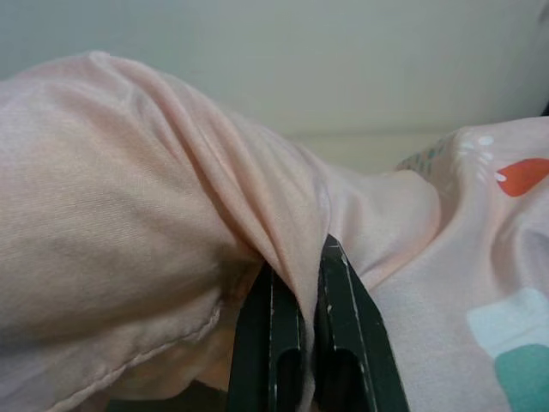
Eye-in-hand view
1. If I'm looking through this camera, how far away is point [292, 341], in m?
0.07
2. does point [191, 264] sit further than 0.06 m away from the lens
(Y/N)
Y
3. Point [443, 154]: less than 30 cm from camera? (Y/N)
Y
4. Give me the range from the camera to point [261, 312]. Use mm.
72
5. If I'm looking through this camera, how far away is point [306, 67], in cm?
85
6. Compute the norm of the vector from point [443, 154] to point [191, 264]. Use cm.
13
